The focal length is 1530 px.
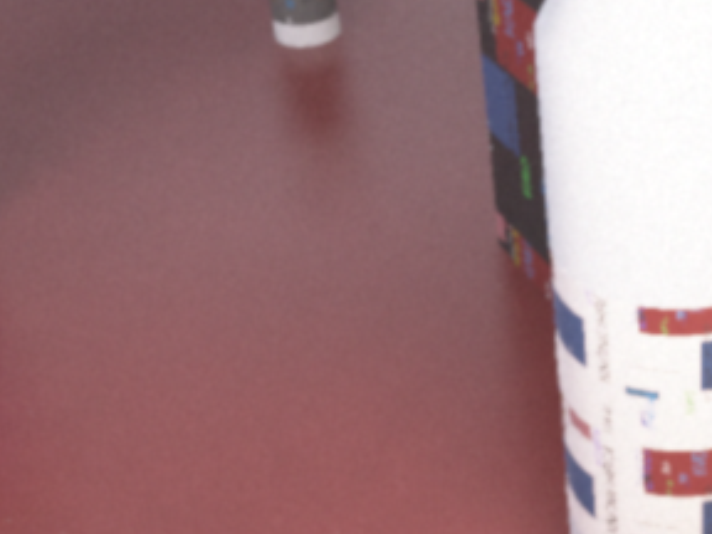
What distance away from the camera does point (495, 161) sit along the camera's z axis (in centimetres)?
76.6

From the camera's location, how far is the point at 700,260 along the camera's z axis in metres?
0.46

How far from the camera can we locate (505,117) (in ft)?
2.41

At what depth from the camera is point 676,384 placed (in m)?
0.49

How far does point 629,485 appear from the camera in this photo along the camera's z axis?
518 mm

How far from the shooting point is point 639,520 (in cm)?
52.4
